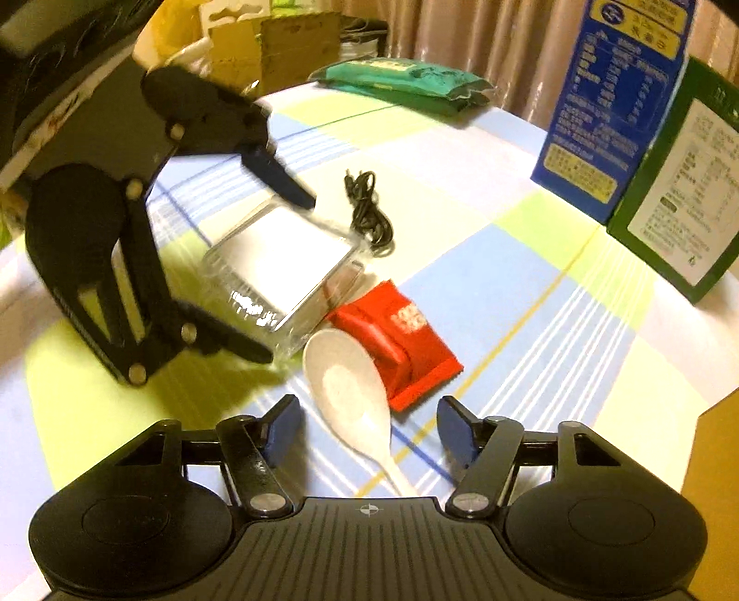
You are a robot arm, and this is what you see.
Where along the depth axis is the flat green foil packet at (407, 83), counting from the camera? 352 mm
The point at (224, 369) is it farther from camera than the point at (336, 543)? yes
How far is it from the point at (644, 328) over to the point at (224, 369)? 294 mm
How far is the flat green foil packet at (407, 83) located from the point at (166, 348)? 401 mm
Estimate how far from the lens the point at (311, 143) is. 314 mm
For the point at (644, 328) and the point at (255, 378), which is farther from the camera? the point at (644, 328)
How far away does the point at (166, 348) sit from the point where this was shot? 119 mm
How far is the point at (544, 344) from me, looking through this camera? 194 mm
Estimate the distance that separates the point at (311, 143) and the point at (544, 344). 281 mm
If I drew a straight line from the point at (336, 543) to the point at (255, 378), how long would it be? 139 mm
